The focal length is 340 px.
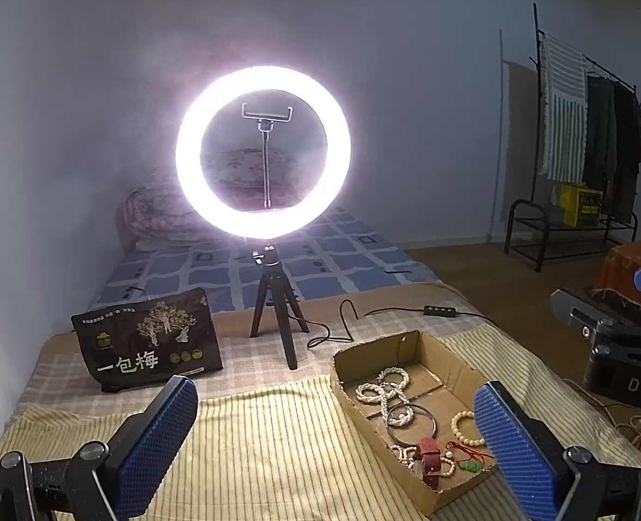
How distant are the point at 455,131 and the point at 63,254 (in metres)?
2.083

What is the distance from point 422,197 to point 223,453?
1909mm

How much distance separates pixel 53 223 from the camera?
0.646m

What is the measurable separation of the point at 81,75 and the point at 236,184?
707 millimetres

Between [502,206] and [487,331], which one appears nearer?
[487,331]

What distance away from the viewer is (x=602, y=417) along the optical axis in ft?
1.156

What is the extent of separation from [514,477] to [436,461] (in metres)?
0.270

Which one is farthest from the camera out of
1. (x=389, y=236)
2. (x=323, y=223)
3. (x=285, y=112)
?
(x=389, y=236)

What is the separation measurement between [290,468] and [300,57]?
179.9 cm

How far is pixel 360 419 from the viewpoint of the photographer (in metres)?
0.368

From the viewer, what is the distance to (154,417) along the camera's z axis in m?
0.082

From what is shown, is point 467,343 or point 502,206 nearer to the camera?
point 467,343

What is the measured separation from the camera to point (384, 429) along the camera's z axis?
1.310ft

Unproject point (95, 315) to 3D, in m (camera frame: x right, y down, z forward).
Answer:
(-0.354, 0.078, 0.435)

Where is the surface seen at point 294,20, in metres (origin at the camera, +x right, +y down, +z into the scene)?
(-0.147, -1.288, 1.465)

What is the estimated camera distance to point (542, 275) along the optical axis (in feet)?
5.463

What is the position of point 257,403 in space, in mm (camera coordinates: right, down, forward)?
(-95, 208, 457)

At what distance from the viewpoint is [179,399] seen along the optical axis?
9.5cm

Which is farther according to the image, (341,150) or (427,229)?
(427,229)

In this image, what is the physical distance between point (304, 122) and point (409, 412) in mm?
440

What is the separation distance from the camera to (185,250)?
3.834 feet

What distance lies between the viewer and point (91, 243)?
0.874m

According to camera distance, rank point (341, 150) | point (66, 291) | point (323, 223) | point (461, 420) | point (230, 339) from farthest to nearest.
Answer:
point (323, 223) → point (66, 291) → point (230, 339) → point (341, 150) → point (461, 420)
